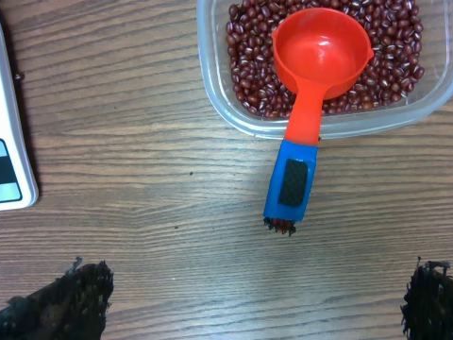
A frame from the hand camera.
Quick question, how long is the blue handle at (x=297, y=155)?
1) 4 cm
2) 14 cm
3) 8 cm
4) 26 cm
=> 1) 4 cm
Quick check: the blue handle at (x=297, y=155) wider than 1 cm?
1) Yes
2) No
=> 1) Yes
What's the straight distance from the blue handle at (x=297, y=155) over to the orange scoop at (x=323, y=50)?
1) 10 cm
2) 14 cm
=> 1) 10 cm
